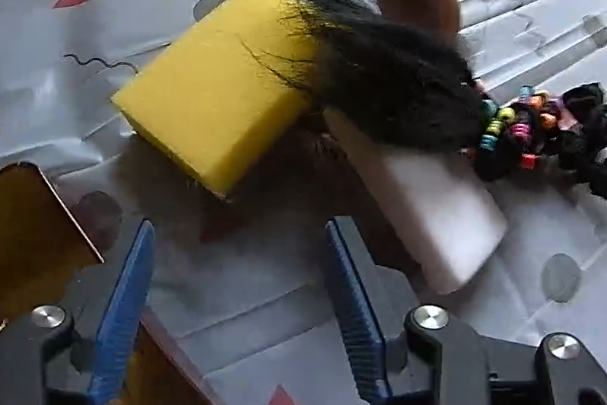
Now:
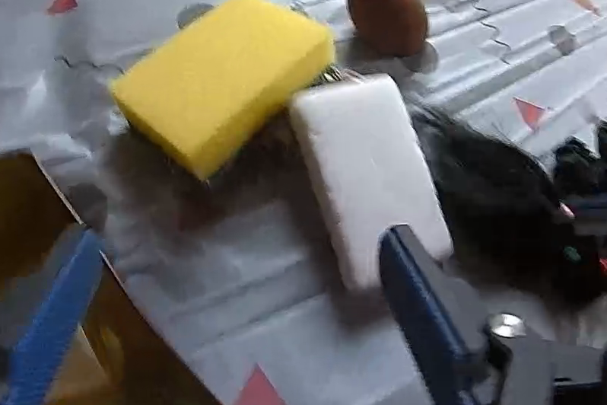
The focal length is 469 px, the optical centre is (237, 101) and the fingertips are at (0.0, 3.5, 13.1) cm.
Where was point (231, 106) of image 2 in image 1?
[246, 110]
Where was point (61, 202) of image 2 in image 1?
[66, 216]
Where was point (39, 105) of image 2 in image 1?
[47, 107]
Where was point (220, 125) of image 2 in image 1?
[235, 131]
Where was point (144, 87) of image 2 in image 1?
[153, 90]
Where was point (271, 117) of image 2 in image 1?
[292, 122]
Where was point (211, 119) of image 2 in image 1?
[225, 124]
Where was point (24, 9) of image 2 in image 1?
[32, 3]
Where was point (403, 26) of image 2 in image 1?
[435, 16]
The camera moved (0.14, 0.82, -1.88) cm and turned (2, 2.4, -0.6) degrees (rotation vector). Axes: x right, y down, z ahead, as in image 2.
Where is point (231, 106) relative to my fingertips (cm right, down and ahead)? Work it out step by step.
Match in image 1: (246, 110)
Lens distortion: small
With the camera's turn undone = (246, 110) rotated by (-2, -2.4, 0.6) degrees = (226, 126)
Shift in y = 126 − 106 = 20 px
Pixels from centre = 126 − 101 = 25 px
Depth = (focal length × move down − pixels from centre × move ahead) ÷ shift = (469 × 0.82 − 25 × (-1.88)) ÷ 20 = (384.58 − (-47)) ÷ 20 = 431.58 ÷ 20 = 21.6 cm
Right of the camera = (x − centre x) × depth ÷ focal length = (231 − 237) × 21.6 ÷ 469 = -0.3 cm
Down from the camera = (y − centre y) × depth ÷ focal length = (106 − 101) × 21.6 ÷ 469 = 0.2 cm
Offset = (right, down, depth) − fingertips = (-0.3, 0.2, 21.6) − (0.0, 3.5, 13.1) = (-0.3, -3.3, 8.5) cm
Would closing now pinch that exact spot? no
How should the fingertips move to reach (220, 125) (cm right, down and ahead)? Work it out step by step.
Match in image 1: (235, 131)
Lens distortion: small
With the camera's turn undone = (235, 131) rotated by (-2, -2.4, 0.6) degrees = (215, 147)
Shift in y = 147 − 125 = 22 px
Pixels from centre = 147 − 101 = 46 px
Depth = (focal length × move down − pixels from centre × move ahead) ÷ shift = (469 × 0.82 − 46 × (-1.88)) ÷ 22 = (384.58 − (-86.48)) ÷ 22 = 471.06 ÷ 22 = 21.4 cm
Right of the camera = (x − centre x) × depth ÷ focal length = (220 − 237) × 21.4 ÷ 469 = -0.8 cm
Down from the camera = (y − centre y) × depth ÷ focal length = (125 − 101) × 21.4 ÷ 469 = 1.1 cm
Offset = (right, down, depth) − fingertips = (-0.8, 1.1, 21.4) − (0.0, 3.5, 13.1) = (-0.8, -2.4, 8.3) cm
Would closing now pinch that exact spot? no
